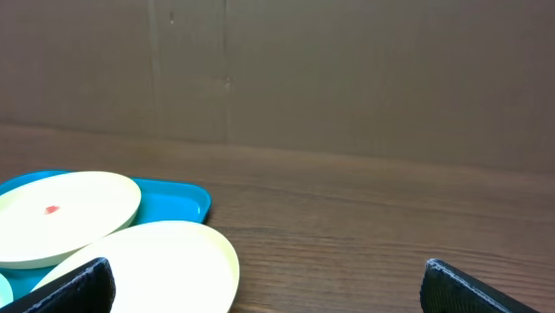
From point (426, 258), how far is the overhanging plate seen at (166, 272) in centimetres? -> 29.1 cm
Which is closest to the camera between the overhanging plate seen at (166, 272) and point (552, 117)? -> the overhanging plate seen at (166, 272)
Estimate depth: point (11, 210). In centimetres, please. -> 39.8 cm
